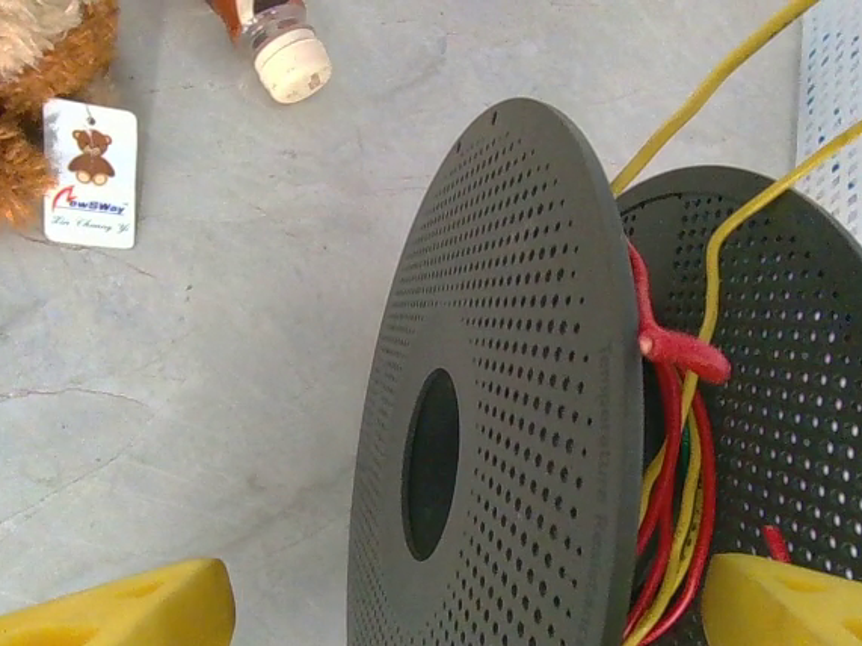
Question: Which direction, left or right, in the image should the bottle at (283, 53) be carried to place it onto the spool at (501, 453)?
Answer: right

Question: After mirroring the image left-to-right, on which side of the gripper, left or right, would the bottle at (283, 53) sit?
Answer: right

Question: Placing cropped thumbnails of the spool at (501, 453) and the plush toy at (33, 61) side by side in their original left-to-right order, which would be at the left end, the plush toy at (33, 61) or the spool at (501, 453)?
Answer: the plush toy

Question: To slide the plush toy at (33, 61) away from the centre of the photo, which side of it should I push, left or right?
Answer: right

